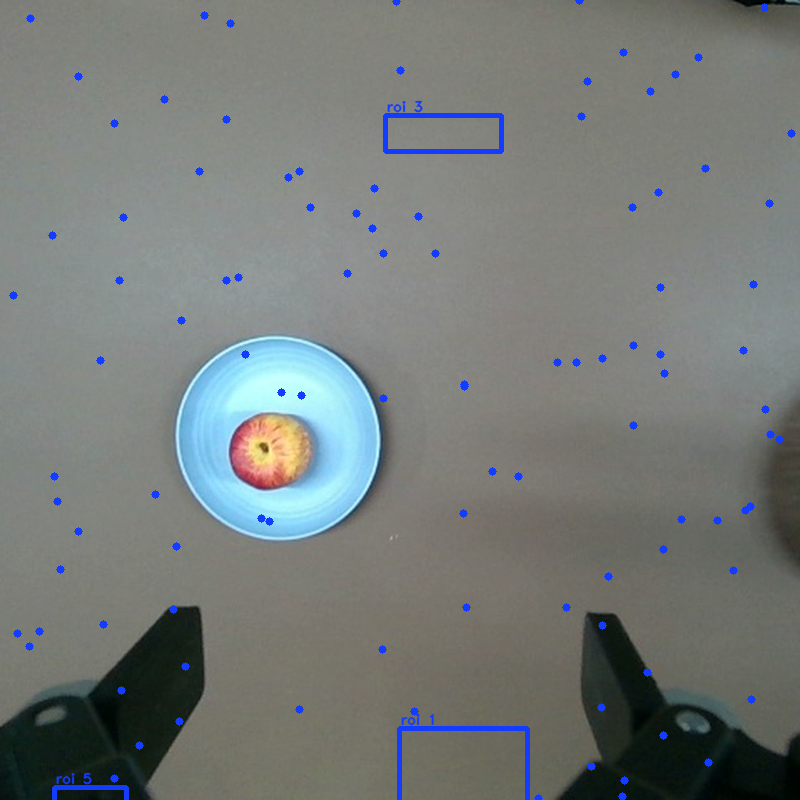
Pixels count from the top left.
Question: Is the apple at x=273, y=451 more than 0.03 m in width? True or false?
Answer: True

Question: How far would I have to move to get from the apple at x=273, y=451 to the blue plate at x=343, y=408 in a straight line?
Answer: 0.086 m

